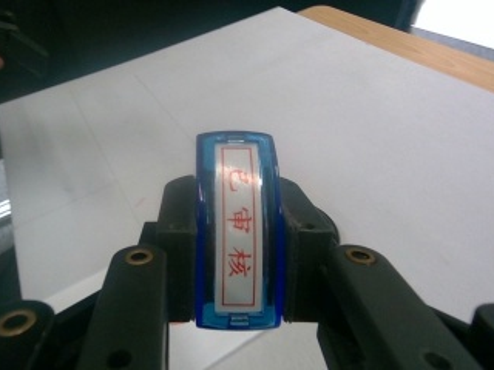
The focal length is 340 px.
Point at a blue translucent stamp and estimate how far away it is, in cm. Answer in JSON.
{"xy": [241, 242], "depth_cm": 8.3}
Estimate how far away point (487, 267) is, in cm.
23.0
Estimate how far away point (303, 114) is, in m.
0.376
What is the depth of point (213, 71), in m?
0.467
